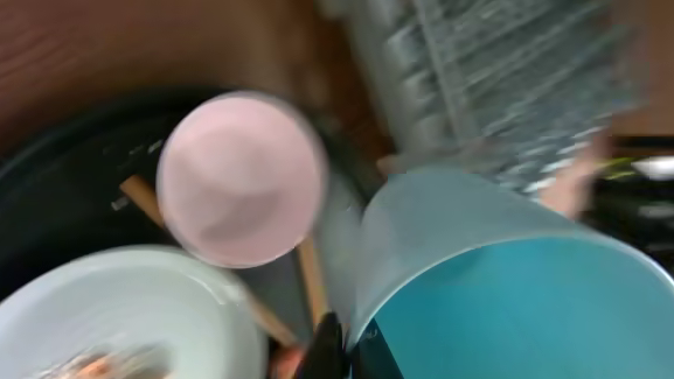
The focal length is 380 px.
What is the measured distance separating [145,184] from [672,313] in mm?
286

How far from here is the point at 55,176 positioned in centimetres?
24.2

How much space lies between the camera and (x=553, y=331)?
0.418 feet

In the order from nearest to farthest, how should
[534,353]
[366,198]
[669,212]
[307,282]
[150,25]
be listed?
1. [534,353]
2. [669,212]
3. [150,25]
4. [307,282]
5. [366,198]

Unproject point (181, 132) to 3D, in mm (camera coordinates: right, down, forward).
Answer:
(-100, -37, 249)

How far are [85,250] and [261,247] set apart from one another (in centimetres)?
11.3

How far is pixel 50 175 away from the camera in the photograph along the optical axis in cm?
24.1

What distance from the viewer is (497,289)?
0.149 m

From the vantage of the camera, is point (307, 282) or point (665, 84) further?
point (665, 84)

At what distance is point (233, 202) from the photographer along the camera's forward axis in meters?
0.310

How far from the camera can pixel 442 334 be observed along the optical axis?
0.146 metres

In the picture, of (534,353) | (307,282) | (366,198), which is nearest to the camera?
(534,353)

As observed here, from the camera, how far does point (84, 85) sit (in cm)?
25.6

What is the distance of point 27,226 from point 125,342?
97 millimetres

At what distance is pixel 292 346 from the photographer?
1.074 feet

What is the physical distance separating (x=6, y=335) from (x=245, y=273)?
15.0 centimetres

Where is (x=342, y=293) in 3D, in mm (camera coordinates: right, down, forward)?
(6, 104, 378)

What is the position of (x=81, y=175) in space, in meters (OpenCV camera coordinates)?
(-0.165, -0.009, 0.250)

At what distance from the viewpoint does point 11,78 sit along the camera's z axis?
235 mm

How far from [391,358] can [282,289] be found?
0.282 m

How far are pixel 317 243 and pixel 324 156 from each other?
0.083 metres

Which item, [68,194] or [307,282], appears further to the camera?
[307,282]
